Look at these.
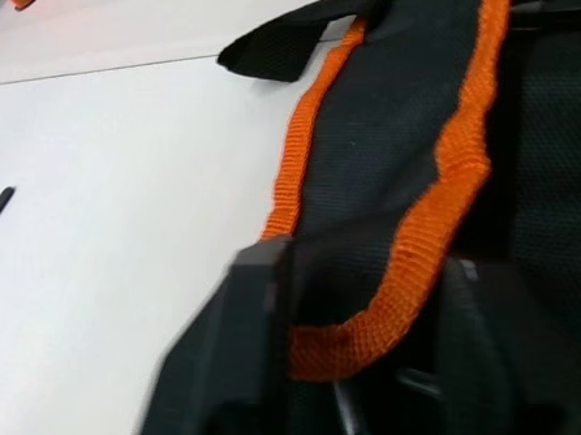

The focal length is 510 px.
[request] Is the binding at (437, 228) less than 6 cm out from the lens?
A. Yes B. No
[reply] B
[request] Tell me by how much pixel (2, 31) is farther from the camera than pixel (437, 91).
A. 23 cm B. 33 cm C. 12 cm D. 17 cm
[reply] B
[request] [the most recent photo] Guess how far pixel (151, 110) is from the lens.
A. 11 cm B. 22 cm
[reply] B
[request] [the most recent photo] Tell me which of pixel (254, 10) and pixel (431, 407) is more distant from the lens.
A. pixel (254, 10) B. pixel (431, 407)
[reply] A
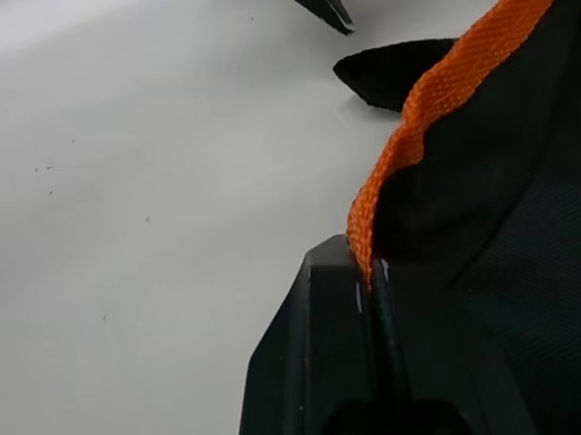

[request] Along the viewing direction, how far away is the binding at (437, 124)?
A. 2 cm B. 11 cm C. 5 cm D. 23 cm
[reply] B
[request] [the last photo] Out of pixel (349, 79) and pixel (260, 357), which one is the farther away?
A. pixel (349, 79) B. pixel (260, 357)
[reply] A
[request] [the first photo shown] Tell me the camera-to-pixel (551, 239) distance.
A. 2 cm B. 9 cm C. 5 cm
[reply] B
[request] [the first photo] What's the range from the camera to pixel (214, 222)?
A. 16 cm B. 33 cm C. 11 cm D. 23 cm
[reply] A
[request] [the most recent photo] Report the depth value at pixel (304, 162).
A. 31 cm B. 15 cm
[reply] B
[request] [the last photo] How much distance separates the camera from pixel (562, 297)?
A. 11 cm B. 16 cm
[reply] A
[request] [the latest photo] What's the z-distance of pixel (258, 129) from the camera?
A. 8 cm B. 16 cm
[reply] B
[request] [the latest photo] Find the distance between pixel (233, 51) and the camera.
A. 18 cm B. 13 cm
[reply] A
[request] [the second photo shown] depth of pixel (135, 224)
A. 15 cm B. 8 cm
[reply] A
